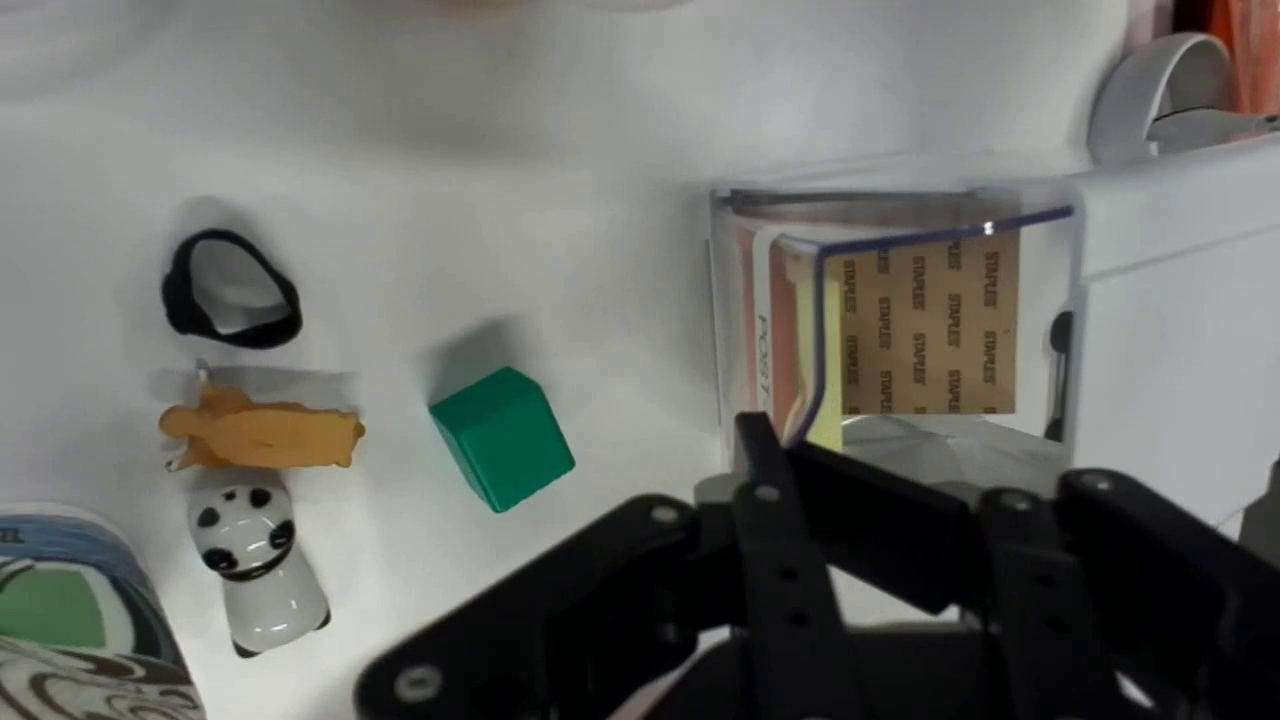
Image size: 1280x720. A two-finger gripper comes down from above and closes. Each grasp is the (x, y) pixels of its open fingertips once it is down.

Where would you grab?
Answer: [[421, 472], [562, 389]]

